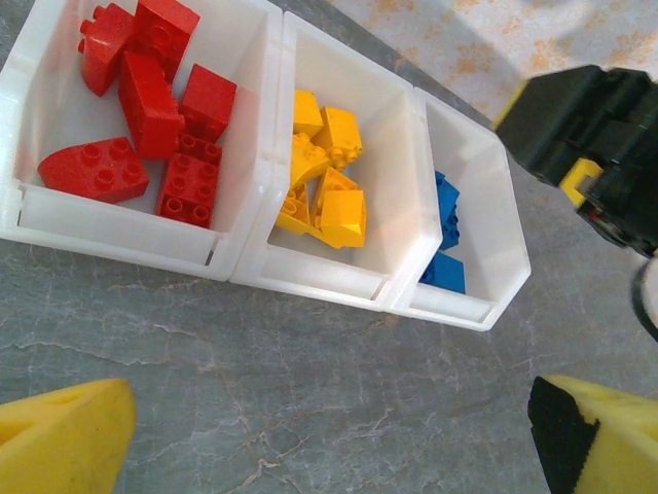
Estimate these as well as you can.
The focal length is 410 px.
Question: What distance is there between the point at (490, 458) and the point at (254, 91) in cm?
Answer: 34.9 cm.

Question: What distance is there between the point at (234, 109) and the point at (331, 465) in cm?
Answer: 24.7 cm.

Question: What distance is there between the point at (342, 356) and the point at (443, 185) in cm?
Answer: 17.8 cm.

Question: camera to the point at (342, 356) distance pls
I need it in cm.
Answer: 29.9 cm.

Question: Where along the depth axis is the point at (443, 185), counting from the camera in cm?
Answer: 36.5 cm.

